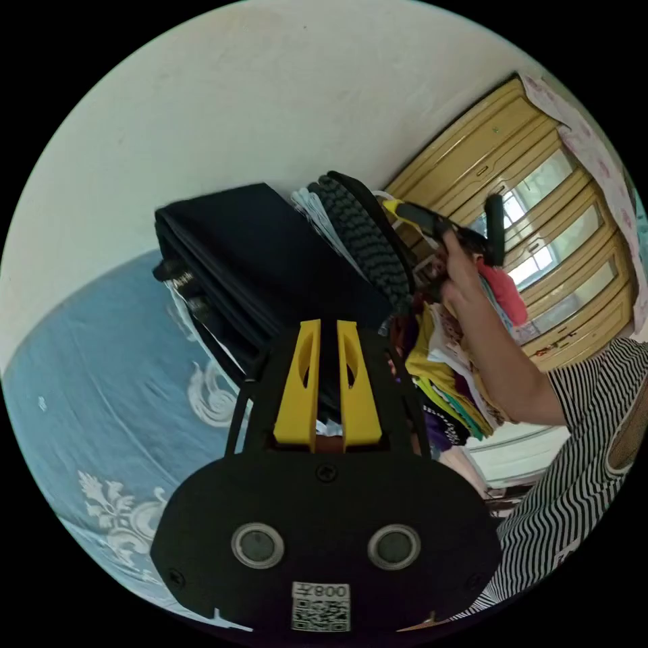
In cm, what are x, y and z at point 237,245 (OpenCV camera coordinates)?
(-10.8, -10.2, 20.2)

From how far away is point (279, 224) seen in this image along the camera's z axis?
26.1cm

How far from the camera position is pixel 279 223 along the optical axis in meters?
0.262

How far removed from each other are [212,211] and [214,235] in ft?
0.152

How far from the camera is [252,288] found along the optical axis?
0.618ft

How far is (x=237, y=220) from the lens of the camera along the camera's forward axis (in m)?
0.212

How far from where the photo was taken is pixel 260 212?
243mm

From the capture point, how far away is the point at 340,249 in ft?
1.205

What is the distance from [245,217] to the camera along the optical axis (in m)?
0.221

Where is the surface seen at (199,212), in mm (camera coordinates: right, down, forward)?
(-159, -146, 178)

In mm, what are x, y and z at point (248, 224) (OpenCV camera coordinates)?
(-106, -143, 222)

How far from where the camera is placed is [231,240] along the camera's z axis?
0.197 metres

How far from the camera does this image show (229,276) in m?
0.175
